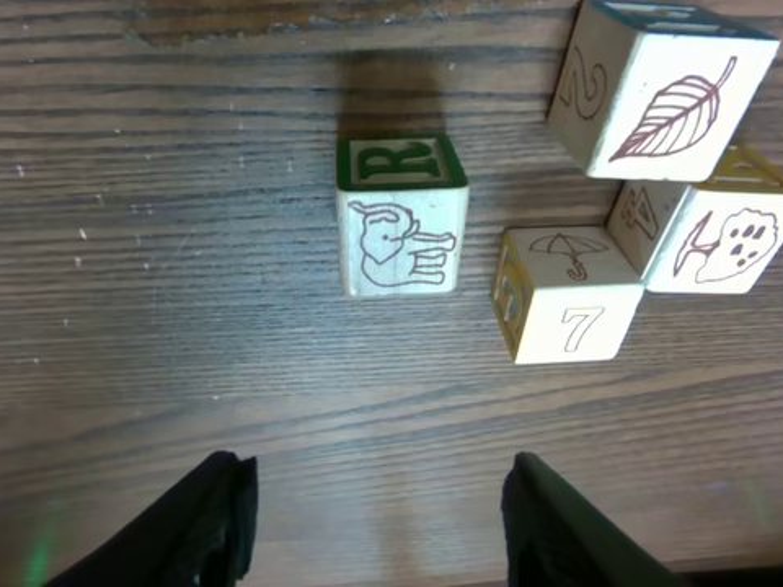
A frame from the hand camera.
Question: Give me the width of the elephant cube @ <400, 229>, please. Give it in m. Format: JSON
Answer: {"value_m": 0.03}

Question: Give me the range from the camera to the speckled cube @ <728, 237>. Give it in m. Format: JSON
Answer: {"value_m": 0.13}

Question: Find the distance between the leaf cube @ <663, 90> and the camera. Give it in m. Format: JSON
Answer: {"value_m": 0.10}

